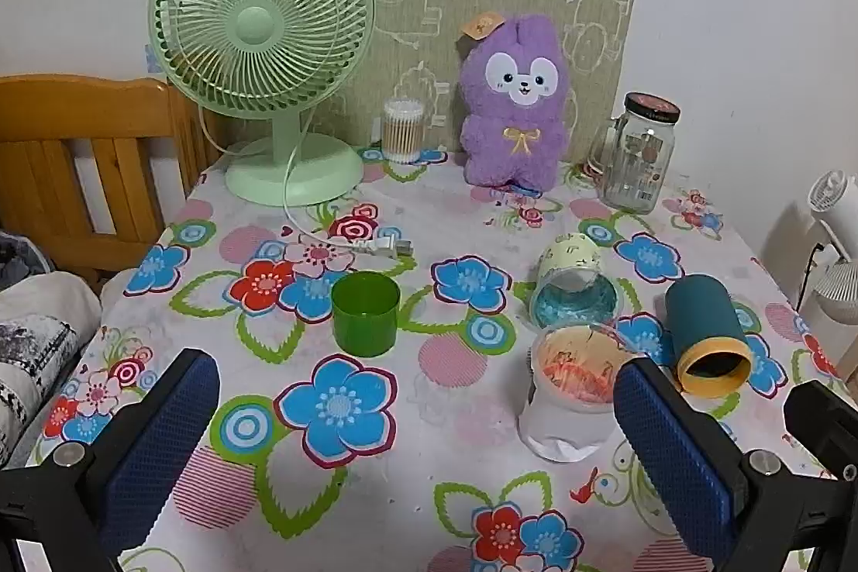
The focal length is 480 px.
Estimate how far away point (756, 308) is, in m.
0.42
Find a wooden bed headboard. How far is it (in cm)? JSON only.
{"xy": [68, 157], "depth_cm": 65.2}
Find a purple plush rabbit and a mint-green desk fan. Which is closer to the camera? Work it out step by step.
Purple plush rabbit: pixel (514, 103), depth ≈ 55.1 cm
Mint-green desk fan: pixel (262, 18), depth ≈ 37.7 cm
Comparison: 37.7 < 55.1
Answer: mint-green desk fan
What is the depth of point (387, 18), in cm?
58.9
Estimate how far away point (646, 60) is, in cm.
61.2
